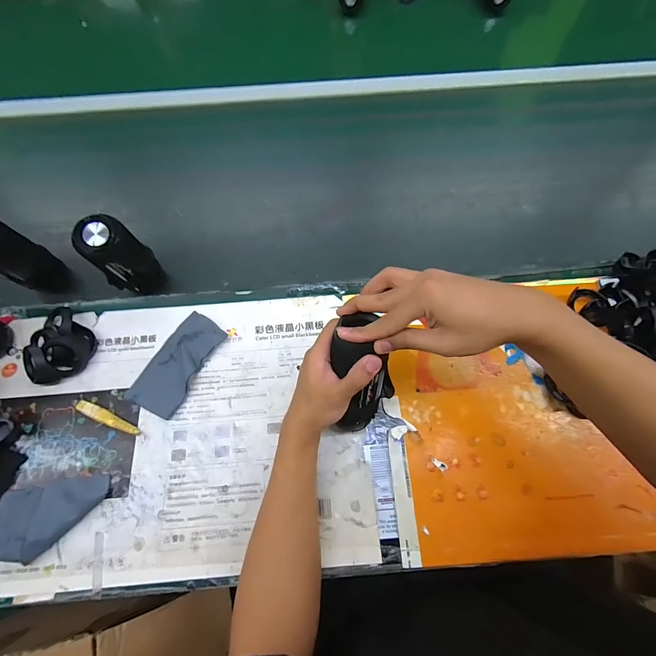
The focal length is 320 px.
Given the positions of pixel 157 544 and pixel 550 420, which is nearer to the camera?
pixel 157 544

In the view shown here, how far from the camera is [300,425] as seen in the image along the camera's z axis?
0.366 metres

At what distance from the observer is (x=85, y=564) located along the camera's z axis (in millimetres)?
396

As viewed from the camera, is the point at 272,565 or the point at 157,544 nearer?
the point at 272,565

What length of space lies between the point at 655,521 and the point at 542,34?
1.658 metres

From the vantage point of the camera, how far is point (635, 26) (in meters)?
1.217

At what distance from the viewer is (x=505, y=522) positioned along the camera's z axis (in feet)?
1.326

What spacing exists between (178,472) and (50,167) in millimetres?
758

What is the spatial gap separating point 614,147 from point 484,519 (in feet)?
3.146

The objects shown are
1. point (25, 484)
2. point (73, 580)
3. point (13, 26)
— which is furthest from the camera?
point (13, 26)

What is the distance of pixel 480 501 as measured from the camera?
1.356ft

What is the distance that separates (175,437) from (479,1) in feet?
4.427

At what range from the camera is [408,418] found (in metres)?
0.453

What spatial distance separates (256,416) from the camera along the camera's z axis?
460mm

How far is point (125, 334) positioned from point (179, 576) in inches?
13.54

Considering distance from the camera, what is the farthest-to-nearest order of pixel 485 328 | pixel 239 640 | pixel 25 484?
pixel 25 484
pixel 239 640
pixel 485 328

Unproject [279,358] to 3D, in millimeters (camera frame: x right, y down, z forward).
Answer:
(-75, 46, 493)

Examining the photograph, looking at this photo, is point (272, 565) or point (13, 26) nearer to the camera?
point (272, 565)

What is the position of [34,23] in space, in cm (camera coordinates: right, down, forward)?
(-93.3, -96.8, 102.5)

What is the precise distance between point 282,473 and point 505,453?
29.9cm

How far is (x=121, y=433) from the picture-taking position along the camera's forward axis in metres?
0.455

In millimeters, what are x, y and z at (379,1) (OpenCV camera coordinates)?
(155, -984, 972)

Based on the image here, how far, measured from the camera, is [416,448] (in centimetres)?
43.6
